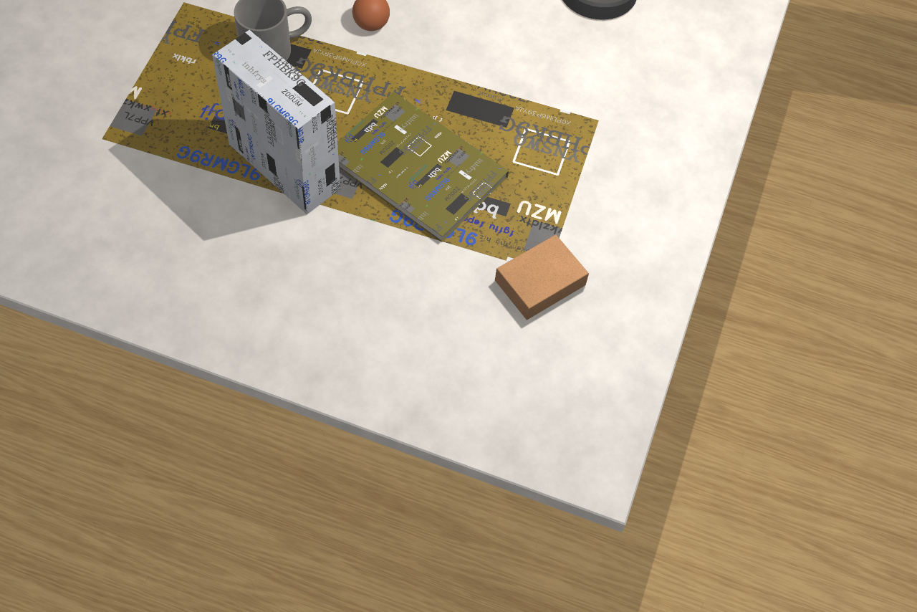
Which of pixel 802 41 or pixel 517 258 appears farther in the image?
pixel 802 41

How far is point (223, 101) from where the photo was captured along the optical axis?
5.275 feet

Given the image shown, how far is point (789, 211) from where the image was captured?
2645 mm

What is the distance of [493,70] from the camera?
1.792 metres

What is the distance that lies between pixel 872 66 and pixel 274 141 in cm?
183.1

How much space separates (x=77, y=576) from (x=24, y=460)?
0.852 ft

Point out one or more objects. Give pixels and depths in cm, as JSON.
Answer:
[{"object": "ball", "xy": [371, 13], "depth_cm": 177.3}]

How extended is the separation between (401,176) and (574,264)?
0.277 metres

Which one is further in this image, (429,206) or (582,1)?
(582,1)

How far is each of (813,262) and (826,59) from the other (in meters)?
0.589

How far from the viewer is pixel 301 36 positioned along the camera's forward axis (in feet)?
5.925

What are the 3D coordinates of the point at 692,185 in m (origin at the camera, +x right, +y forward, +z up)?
(0.334, 1.706, 0.172)

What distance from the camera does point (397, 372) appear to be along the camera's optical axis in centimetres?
153.7

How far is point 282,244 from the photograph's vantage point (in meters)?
1.623

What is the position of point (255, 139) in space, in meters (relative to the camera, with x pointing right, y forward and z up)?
(-0.274, 1.611, 0.225)

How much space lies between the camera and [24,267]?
1.586 m

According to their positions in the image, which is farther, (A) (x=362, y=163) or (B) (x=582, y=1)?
(B) (x=582, y=1)

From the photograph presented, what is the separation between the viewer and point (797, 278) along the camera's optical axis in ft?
8.400
